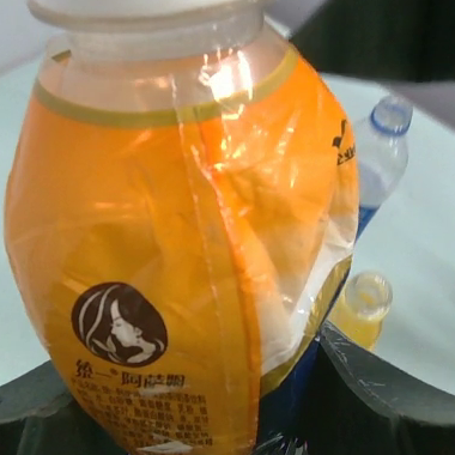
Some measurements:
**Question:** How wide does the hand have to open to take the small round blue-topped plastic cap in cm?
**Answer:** 2.9

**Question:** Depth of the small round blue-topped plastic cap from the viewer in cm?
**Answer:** 35.5

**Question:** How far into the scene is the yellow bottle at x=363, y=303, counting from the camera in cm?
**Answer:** 28.8

